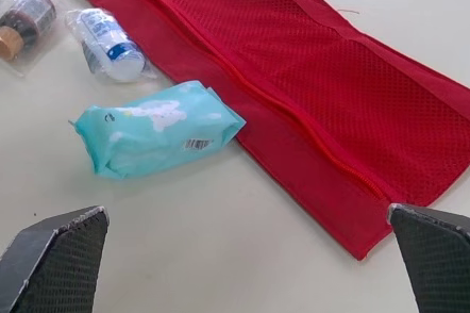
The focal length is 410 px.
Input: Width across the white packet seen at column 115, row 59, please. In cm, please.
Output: 3.7 cm
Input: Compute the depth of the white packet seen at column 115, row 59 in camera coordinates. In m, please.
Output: 0.290 m
